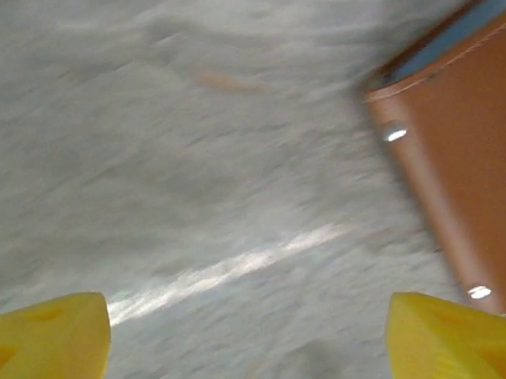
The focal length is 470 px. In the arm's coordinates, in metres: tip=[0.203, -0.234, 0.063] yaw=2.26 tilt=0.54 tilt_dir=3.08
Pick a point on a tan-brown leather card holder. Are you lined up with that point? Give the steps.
Tan-brown leather card holder: at (501, 131)
Where the gripper would land: (182, 249)
Gap right in the picture ≈ 0.098 m
Gap up in the picture ≈ 0.034 m
Picture right, in the arm's axes = (cos(yaw), sin(yaw)) = (cos(2.26), sin(2.26)) = (-0.636, 0.772)
Picture up, in the arm's axes = (-sin(yaw), cos(yaw)) = (-0.772, -0.636)
Move = gap right × picture right + gap up × picture up = 0.098 × (-0.636, 0.772) + 0.034 × (-0.772, -0.636) = (-0.089, 0.054) m
Goal = tip + move = (0.203, -0.234) + (-0.089, 0.054) = (0.114, -0.180) m
Length of the move = √((-0.089)² + 0.054²) = 0.104 m
Lined up (within 0.02 m)? 0.104 ≥ 0.02, so no
